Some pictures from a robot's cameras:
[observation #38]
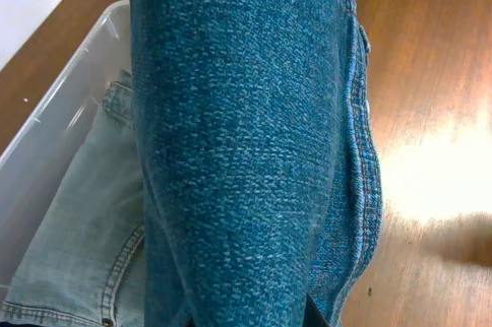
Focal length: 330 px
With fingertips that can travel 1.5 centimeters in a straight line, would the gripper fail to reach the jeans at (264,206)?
Yes.
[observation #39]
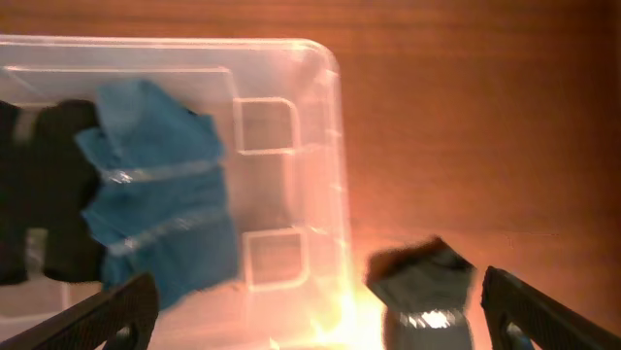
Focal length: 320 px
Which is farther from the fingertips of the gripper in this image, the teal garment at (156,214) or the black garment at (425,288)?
The black garment.
